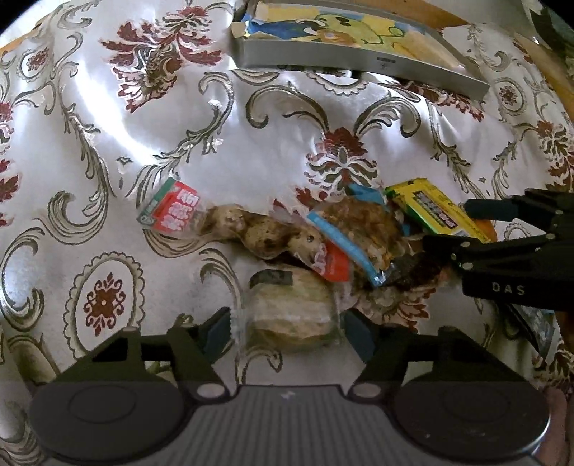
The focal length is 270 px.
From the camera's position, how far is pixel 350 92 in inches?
7.53

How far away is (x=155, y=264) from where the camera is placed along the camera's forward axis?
0.536 feet

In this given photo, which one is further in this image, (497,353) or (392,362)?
(497,353)

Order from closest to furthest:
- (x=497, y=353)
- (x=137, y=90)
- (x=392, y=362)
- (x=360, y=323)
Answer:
(x=392, y=362), (x=360, y=323), (x=497, y=353), (x=137, y=90)

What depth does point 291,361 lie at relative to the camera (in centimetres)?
14.9

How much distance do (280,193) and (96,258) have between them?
15.1 cm

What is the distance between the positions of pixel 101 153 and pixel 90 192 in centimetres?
3.4

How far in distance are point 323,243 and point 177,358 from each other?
125 millimetres

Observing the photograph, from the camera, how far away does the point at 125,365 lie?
0.205ft

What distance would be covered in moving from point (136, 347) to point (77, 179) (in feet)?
0.588

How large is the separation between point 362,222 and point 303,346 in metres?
0.099

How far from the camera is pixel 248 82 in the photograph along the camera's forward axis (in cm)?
18.5

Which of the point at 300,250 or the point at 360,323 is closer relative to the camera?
the point at 360,323

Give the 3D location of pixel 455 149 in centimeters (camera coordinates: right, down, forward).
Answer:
(18.2, -10.9, 23.5)

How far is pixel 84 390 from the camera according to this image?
47 mm

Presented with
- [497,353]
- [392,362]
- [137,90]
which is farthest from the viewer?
[137,90]

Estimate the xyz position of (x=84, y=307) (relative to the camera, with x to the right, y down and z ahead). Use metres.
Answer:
(-0.134, 0.038, 0.132)

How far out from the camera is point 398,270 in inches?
7.30

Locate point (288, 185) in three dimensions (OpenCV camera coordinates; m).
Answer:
(-0.001, -0.052, 0.213)

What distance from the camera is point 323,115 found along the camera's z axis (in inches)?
8.16

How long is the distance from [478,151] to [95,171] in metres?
0.393

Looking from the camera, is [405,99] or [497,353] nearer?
[497,353]

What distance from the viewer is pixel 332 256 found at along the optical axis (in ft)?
0.570
